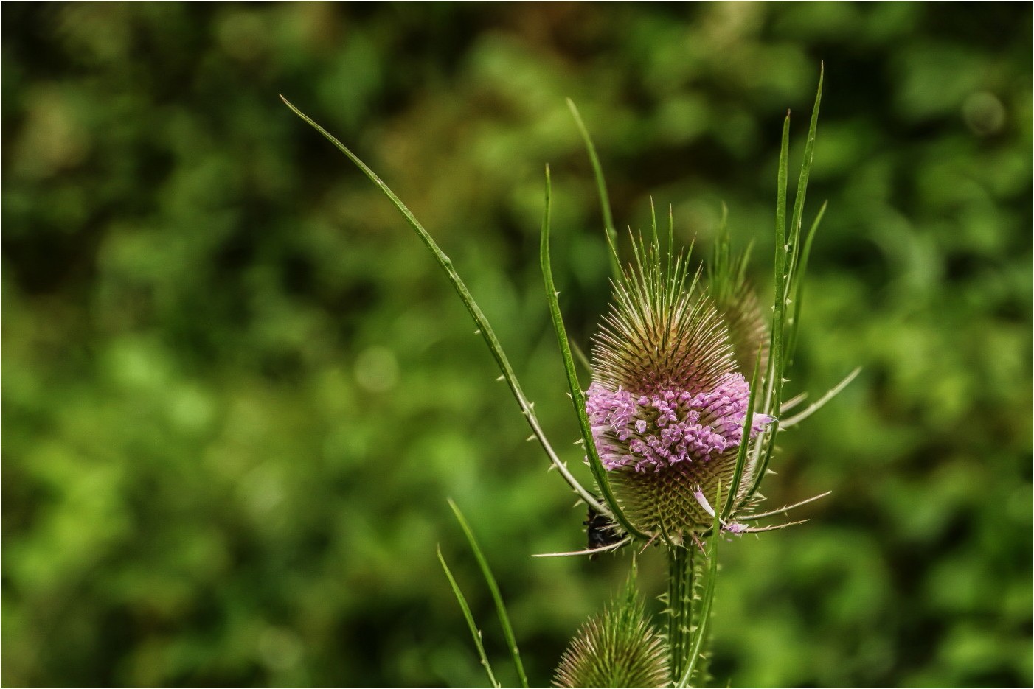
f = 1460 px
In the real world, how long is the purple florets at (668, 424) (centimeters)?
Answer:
4.0
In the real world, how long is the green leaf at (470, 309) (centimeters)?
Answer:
10.7
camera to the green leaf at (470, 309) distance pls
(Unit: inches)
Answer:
11.8
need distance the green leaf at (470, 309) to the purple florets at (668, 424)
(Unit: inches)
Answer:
2.4
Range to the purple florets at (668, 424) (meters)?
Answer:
0.333
